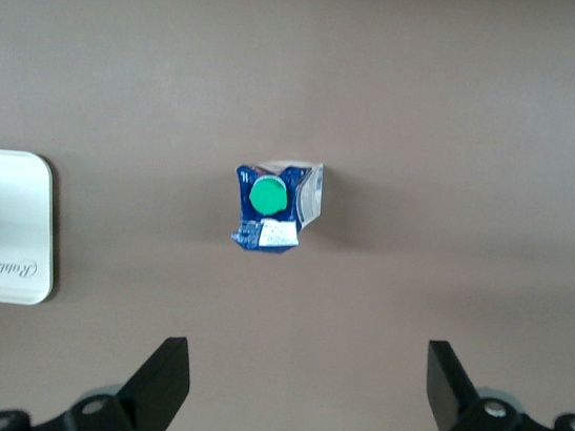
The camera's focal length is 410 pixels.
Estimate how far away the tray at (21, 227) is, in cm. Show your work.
Actual span ≈ 22.1 cm
Edges: (28, 152), (28, 305)
Span in the image = 305 - 152 = 153 px
Depth = focal length · actual span / span in the image = 410 · 22.1 / 153 = 59.2 cm
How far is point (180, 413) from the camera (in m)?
0.61
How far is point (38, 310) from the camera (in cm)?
59.8
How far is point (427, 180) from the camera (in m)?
0.55
